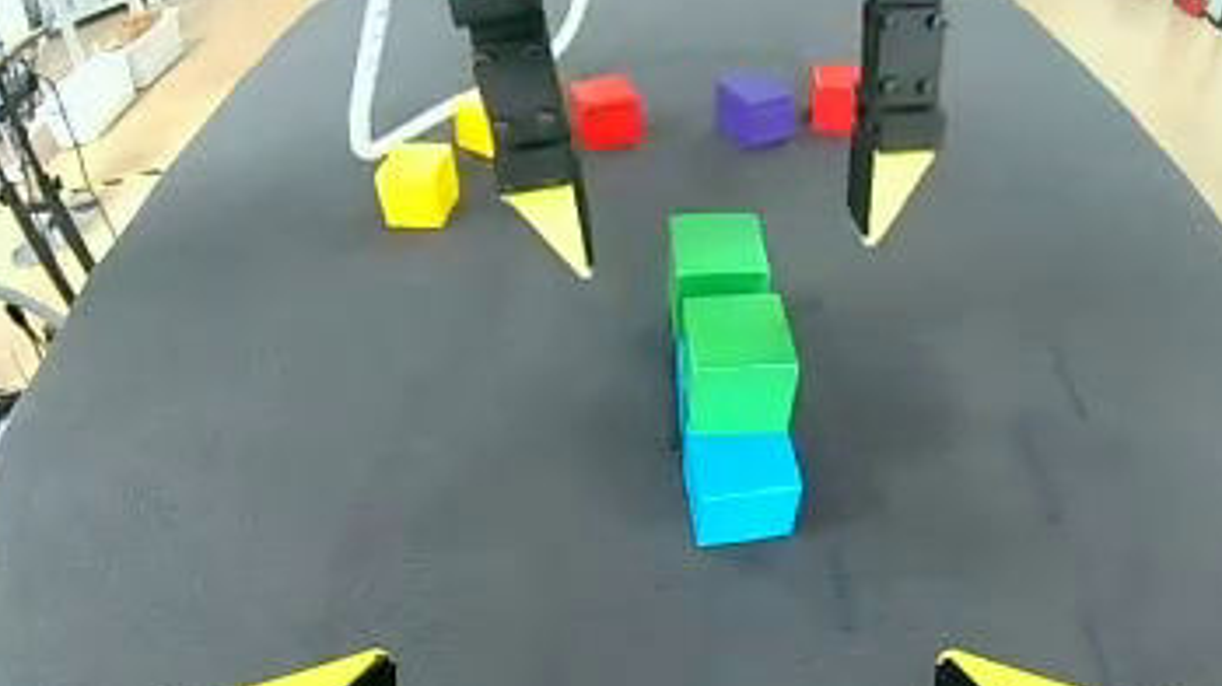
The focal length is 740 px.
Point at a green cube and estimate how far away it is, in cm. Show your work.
Location: (744, 369)
Endpoints: (737, 294), (742, 430)
Size in pixels = sqrt((742 - 737)^2 + (430 - 294)^2) = 136 px
Actual size ≈ 4.0 cm
Distance = focal length * actual size / size in pixels = 740 * 4.0 / 136 = 21.8 cm
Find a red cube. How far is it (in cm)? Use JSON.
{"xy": [611, 113], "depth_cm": 36.3}
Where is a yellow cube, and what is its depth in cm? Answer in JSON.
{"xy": [414, 183], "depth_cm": 31.7}
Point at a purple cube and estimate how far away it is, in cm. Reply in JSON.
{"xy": [758, 113], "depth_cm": 36.4}
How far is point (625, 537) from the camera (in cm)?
23.2
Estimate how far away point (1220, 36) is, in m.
2.810
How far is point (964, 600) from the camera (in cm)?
21.7
